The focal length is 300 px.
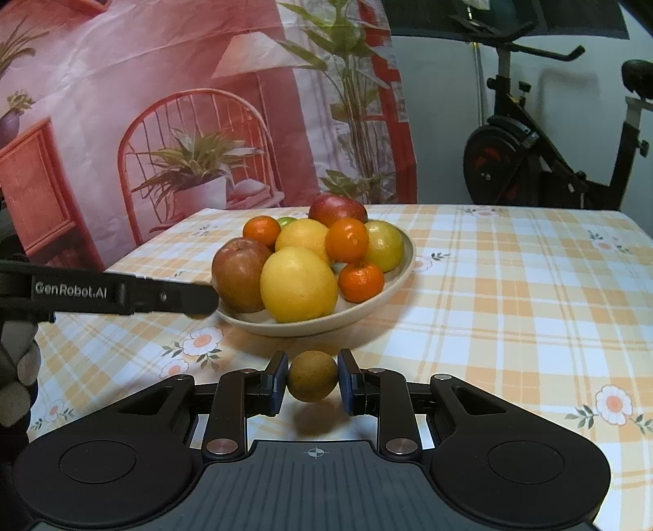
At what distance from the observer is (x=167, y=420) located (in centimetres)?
6.1

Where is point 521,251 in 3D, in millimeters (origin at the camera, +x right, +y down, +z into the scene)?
(213, -34, 256)

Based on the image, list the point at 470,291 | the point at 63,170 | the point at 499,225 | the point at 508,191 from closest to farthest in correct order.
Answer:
1. the point at 470,291
2. the point at 499,225
3. the point at 63,170
4. the point at 508,191

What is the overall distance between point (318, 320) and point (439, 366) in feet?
0.272

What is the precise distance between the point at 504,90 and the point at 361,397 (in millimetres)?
1314

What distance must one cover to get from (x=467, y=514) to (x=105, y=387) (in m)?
0.285

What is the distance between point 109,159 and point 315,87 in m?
0.586

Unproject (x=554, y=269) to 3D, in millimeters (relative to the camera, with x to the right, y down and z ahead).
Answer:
(227, -15, 218)

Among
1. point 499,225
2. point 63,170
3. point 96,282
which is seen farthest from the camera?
point 63,170

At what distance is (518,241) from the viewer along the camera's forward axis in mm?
274

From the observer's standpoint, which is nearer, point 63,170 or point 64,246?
point 63,170

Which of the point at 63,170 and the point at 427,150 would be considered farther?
the point at 427,150

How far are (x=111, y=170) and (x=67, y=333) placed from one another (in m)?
0.464

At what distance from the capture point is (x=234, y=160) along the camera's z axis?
0.729 meters

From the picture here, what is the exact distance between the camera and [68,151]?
508 millimetres

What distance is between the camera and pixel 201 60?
57.0cm

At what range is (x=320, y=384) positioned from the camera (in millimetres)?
125

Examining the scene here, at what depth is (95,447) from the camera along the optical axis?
0.148 ft

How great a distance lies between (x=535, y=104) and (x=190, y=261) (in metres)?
1.507

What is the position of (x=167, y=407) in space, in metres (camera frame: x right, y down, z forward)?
(-0.037, 0.032, 0.068)

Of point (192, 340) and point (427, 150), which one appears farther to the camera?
point (427, 150)

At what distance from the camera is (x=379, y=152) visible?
89.9 cm

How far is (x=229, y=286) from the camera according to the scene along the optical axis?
0.243 metres
